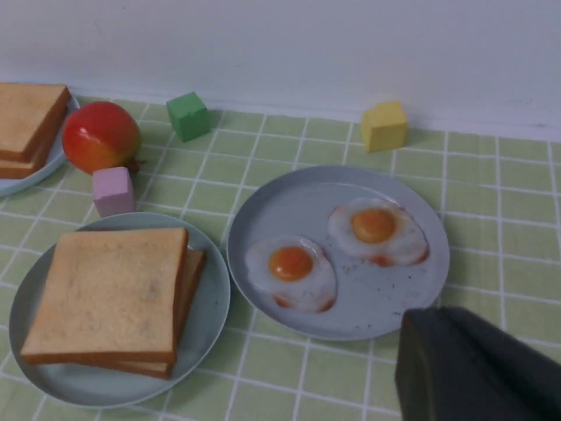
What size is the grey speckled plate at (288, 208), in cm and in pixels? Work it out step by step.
True size ≈ 18.6 cm
Edges: (229, 233), (447, 273)
Size in pixels = √((447 − 229)² + (273 − 233)²) = 222 px
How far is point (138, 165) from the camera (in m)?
0.563
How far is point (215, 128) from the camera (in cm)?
60.2
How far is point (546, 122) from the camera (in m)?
0.532
